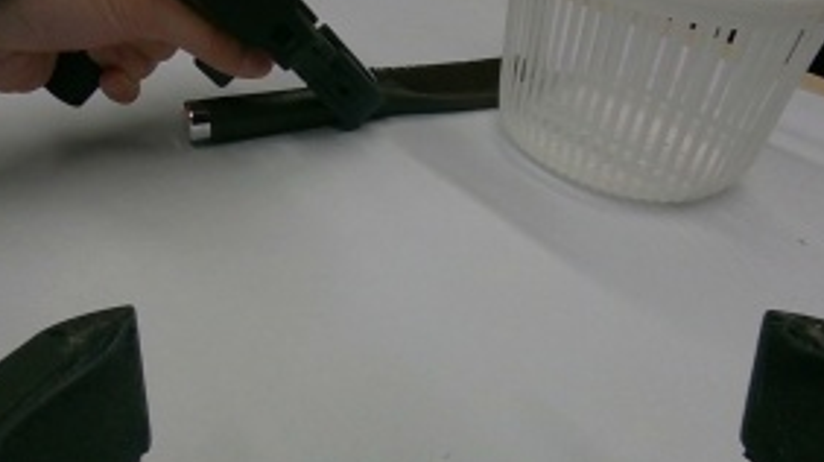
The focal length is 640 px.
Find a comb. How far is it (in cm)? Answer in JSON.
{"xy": [416, 92], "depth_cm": 34.1}
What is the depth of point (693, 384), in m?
0.210
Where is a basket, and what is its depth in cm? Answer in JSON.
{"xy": [661, 74], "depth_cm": 24.1}
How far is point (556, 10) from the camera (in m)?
0.264
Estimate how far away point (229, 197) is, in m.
0.276
